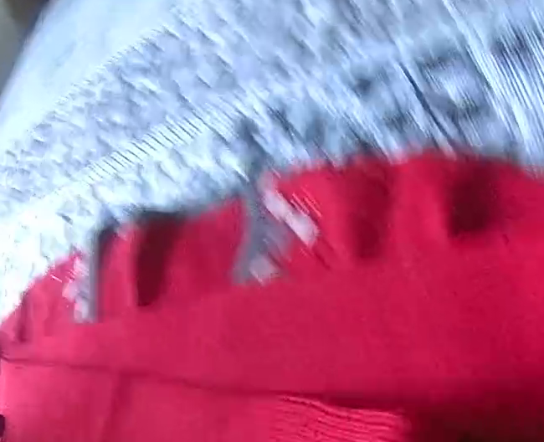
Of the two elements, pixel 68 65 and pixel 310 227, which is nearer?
pixel 310 227

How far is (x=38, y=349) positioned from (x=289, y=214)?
227 millimetres

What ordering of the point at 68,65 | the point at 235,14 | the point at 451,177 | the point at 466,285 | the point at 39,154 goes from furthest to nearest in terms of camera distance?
the point at 68,65 > the point at 39,154 > the point at 235,14 > the point at 451,177 > the point at 466,285

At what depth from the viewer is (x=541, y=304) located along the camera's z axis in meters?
0.118

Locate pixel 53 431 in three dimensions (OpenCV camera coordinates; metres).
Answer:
(-0.140, 0.117, 0.277)

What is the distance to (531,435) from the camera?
108 mm

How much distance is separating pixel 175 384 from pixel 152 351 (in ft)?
0.107

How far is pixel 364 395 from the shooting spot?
0.154 metres

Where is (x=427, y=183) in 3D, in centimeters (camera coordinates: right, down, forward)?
(5.4, -1.4, 17.5)

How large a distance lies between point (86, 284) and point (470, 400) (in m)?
0.274

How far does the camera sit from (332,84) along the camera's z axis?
0.257m

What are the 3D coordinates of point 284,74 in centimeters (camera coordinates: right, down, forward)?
(0.4, -8.5, 29.1)

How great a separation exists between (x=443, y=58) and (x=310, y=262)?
0.108 meters

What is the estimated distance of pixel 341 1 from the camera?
290 millimetres

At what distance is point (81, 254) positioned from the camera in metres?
0.351

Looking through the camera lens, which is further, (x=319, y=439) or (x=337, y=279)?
(x=337, y=279)

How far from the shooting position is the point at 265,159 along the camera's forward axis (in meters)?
0.265

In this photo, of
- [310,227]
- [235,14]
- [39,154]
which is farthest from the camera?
[39,154]

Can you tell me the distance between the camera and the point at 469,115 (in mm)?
189

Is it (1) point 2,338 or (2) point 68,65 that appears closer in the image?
(1) point 2,338

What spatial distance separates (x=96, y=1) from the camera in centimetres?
71.0

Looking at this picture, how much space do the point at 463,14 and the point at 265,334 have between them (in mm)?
170

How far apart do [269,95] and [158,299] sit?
0.128 metres
